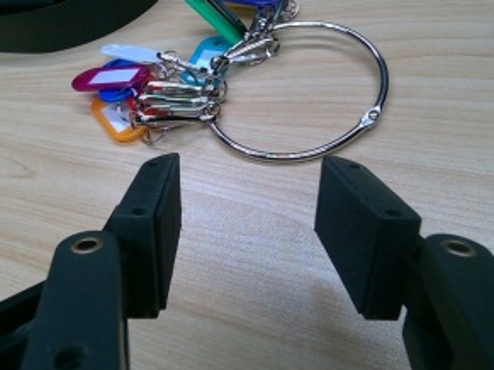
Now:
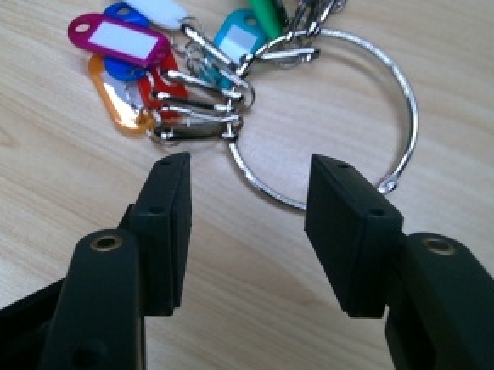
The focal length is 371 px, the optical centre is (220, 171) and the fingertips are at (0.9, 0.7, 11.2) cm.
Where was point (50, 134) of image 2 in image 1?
[61, 161]
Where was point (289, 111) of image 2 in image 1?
[263, 92]
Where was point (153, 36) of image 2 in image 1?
[137, 68]
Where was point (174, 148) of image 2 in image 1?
[163, 144]
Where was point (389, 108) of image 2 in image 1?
[359, 65]
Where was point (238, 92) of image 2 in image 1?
[211, 85]
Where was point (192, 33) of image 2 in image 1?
[166, 55]
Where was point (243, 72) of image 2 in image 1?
[214, 71]
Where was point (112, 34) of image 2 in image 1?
[105, 75]
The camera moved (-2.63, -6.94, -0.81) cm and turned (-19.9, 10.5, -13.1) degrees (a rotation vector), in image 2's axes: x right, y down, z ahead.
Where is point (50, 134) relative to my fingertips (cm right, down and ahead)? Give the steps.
Same point in image 1: (61, 161)
Lens distortion: small
Corrected for the turn = (61, 161) rotated by (19.9, -10.5, 13.1) degrees = (-24, -37)
Parallax in y = -37 - 134 = -171 px
Pixels from centre = -37 - 171 = -208 px
Depth = (focal length * move down - pixels from centre * move ahead) / parallax = (371 * (-6.94) - (-208) * (-0.81)) / (-171) = (-2574.74 - 168.48) / (-171) = -2743.22 / (-171) = 16.0 cm
Right of the camera = (x - centre x) * depth / focal length = (50 - 220) * 16.0 / 371 = -7.3 cm
Down from the camera = (y - centre y) * depth / focal length = (134 - 171) * 16.0 / 371 = -1.6 cm
From the fingertips = (right, down, depth) - fingertips = (-7.3, -1.6, 16.0) - (0.9, 0.7, 11.2) = (-8.2, -2.3, 4.8) cm
Between the fingers? no
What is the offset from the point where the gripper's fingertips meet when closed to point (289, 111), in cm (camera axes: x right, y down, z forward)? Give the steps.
Same point in image 1: (263, 92)
Lens distortion: small
Corrected for the turn = (263, 92) rotated by (19.9, -10.5, 13.1) degrees = (231, -51)
Parallax in y = -51 - 111 = -162 px
Pixels from centre = -51 - 171 = -222 px
Depth = (focal length * move down - pixels from centre * move ahead) / parallax = (371 * (-6.94) - (-222) * (-0.81)) / (-162) = (-2574.74 - 179.82) / (-162) = -2754.56 / (-162) = 17.0 cm
Right of the camera = (x - centre x) * depth / focal length = (289 - 220) * 17.0 / 371 = 3.2 cm
Down from the camera = (y - centre y) * depth / focal length = (111 - 171) * 17.0 / 371 = -2.7 cm
From the fingertips = (right, down, depth) - fingertips = (3.2, -2.7, 17.0) - (0.9, 0.7, 11.2) = (2.3, -3.4, 5.8) cm
Between the fingers? no
